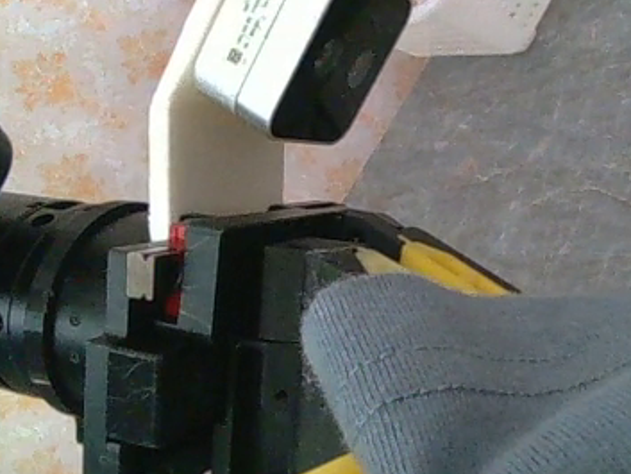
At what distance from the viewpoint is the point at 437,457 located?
0.07m

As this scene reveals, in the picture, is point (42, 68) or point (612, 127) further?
point (42, 68)

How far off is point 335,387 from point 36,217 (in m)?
0.14

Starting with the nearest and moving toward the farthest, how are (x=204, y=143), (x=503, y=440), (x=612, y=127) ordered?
(x=503, y=440)
(x=204, y=143)
(x=612, y=127)

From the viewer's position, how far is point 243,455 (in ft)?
0.52

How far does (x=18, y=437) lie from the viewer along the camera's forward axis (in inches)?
30.07

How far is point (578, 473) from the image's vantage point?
61 mm

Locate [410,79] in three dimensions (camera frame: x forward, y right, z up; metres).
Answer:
(0.712, 0.098, 0.162)

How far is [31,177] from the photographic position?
0.70 metres

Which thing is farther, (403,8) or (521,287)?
(521,287)

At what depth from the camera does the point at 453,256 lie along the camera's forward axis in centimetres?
18.8

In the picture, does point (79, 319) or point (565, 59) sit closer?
point (79, 319)

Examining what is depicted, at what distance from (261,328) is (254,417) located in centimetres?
2.1

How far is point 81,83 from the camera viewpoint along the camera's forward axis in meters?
0.69

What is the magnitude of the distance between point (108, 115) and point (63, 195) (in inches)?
3.48

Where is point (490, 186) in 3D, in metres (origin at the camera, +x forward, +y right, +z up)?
(0.513, 0.132, 0.038)

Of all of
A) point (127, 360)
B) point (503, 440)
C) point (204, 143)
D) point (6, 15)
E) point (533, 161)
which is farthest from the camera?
point (6, 15)

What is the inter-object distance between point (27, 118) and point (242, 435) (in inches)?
23.63

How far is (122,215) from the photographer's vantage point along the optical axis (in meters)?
0.19

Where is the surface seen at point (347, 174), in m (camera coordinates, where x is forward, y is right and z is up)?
(0.759, 0.036, 0.068)

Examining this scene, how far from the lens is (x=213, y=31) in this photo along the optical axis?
0.15 meters

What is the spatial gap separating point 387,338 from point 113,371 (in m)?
0.08

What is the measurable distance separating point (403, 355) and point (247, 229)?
0.258 feet
